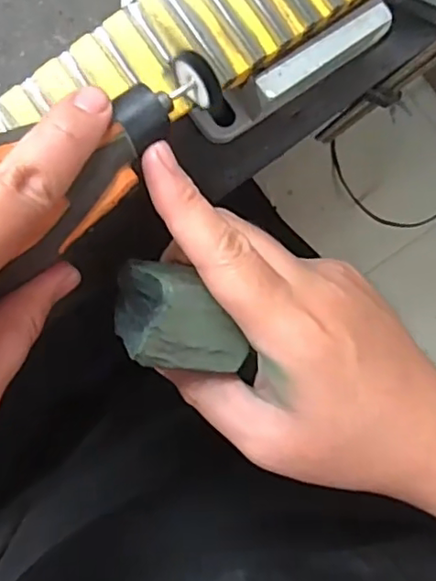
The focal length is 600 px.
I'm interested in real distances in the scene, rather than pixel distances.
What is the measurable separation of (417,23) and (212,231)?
170 mm

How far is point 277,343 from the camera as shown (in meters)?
0.240

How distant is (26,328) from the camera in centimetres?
20.9

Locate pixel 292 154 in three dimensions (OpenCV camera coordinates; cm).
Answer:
(13.0, -24.3, 104.4)

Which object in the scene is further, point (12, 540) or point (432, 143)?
point (432, 143)

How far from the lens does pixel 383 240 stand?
3.558 ft

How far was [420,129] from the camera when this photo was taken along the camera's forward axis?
1.065m

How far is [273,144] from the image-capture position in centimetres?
31.3

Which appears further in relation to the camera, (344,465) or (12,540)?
(12,540)

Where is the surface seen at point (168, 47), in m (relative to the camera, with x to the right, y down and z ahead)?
(-0.021, -0.104, 0.243)

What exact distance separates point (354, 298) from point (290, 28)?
4.70 inches

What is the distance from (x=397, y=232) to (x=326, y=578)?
88.8cm

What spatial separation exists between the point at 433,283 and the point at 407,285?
4.5cm

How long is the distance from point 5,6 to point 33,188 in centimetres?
17.1

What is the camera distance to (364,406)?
0.253 metres

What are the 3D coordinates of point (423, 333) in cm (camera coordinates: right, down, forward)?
(35.6, 6.9, 109.8)

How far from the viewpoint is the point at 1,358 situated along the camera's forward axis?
19.8cm

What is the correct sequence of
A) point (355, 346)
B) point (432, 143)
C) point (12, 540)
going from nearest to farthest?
point (355, 346) < point (12, 540) < point (432, 143)

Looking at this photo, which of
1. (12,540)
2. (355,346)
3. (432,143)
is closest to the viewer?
(355,346)

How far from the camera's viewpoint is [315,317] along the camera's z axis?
0.804 ft

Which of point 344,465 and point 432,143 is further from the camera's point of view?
point 432,143

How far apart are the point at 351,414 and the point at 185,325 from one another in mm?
75

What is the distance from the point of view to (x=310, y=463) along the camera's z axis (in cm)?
25.9
